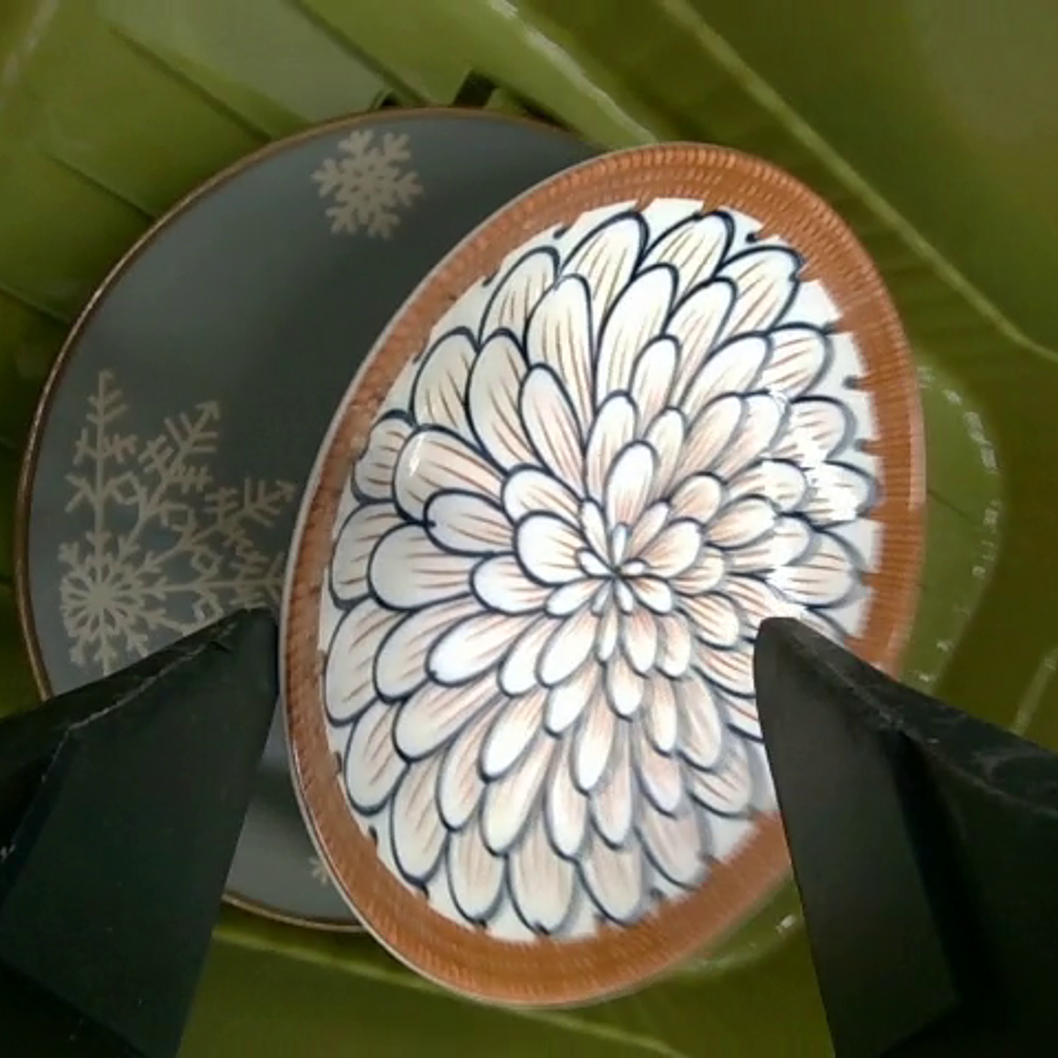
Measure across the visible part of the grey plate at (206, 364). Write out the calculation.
Physical size ≈ 14.2 cm
Edges: (35, 662), (424, 111)
Size in the image = √((424 - 35)² + (662 - 111)²) = 674 px
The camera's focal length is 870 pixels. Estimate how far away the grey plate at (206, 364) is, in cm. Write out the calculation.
Distance from the camera = focal length × physical size / size in the image = 870 × 14.2 / 674 = 18.3 cm
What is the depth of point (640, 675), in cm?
21.5
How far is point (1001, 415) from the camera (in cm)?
31.3
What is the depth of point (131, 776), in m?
0.098
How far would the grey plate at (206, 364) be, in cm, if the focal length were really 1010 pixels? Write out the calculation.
Distance from the camera = focal length × physical size / size in the image = 1010 × 14.2 / 674 = 21.3 cm
